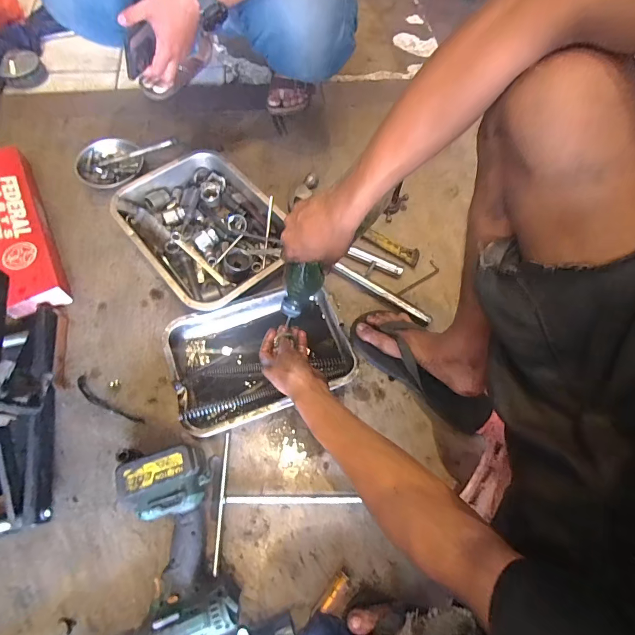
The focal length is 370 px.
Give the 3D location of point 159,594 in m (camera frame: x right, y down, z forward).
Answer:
(-0.207, 0.363, 0.478)

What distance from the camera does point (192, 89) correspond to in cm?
106.3

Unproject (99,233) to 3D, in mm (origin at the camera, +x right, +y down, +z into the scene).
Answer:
(-476, -183, 796)

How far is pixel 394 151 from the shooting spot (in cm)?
32.9

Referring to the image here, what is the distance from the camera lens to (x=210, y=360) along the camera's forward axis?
0.64 metres

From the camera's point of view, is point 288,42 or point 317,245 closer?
point 317,245

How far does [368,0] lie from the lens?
1294 millimetres

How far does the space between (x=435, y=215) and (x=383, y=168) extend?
0.56m

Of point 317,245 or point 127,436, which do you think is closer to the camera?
point 317,245

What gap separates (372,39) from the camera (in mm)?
1165

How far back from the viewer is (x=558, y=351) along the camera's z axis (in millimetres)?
330

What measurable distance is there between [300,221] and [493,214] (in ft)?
0.68

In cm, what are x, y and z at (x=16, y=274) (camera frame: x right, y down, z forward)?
(-56.7, -8.2, 68.8)

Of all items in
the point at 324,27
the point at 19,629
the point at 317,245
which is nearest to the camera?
the point at 317,245

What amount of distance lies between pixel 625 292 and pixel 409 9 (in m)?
1.48

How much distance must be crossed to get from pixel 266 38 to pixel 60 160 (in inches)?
23.44

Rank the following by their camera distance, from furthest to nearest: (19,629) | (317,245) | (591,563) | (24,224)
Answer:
(24,224)
(19,629)
(317,245)
(591,563)

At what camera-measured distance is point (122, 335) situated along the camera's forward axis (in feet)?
2.24

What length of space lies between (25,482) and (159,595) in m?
0.26

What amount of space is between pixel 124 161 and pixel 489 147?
0.84 meters

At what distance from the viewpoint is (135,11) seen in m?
0.59

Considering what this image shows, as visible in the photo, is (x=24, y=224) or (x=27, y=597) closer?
(x=27, y=597)

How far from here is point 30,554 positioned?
53.0 centimetres
